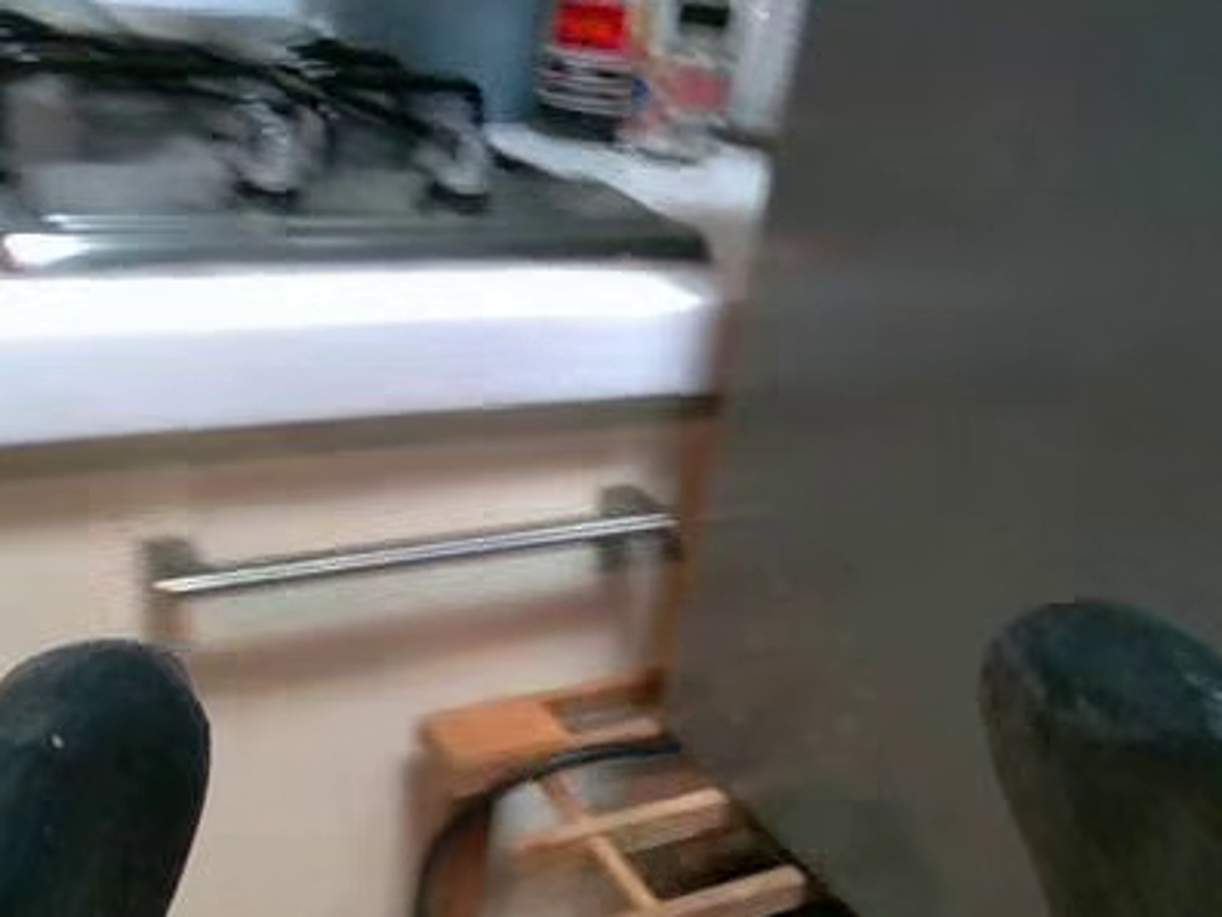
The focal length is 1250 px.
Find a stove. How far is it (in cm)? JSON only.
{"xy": [281, 130], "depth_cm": 43.5}
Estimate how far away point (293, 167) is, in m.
0.437
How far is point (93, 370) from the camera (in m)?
0.355
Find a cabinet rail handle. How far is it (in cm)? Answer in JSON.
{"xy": [629, 515], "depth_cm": 47.2}
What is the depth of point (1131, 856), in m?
0.080
